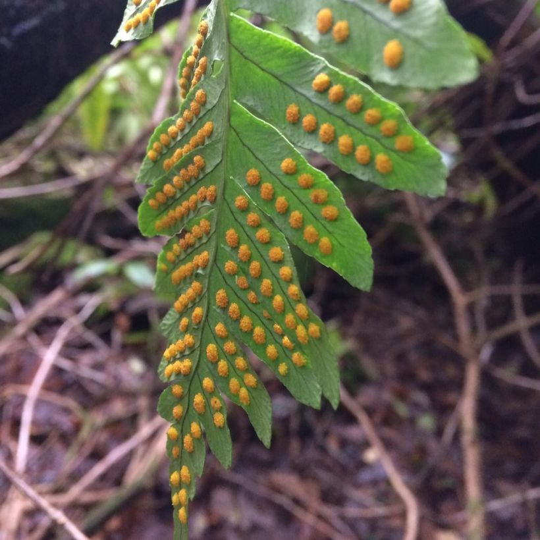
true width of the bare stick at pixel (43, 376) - 0.3 in
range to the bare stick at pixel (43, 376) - 23.8 in
